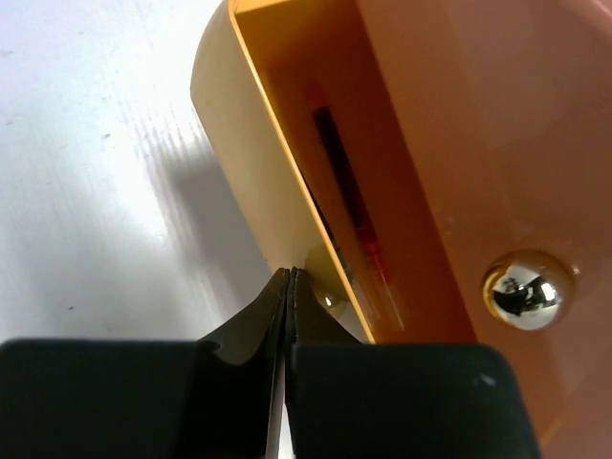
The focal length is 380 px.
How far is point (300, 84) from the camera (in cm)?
19.4
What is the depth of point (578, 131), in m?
0.085
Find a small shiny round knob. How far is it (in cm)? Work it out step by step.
Location: (528, 287)
Edge pixels: (510, 324), (545, 253)
Size in pixels = √((545 − 510)² + (324 − 253)²) = 79 px
True size ≈ 2.1 cm
Depth = focal length × true size ÷ size in pixels = 380 × 2.1 ÷ 79 = 10.1 cm
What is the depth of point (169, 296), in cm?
26.5
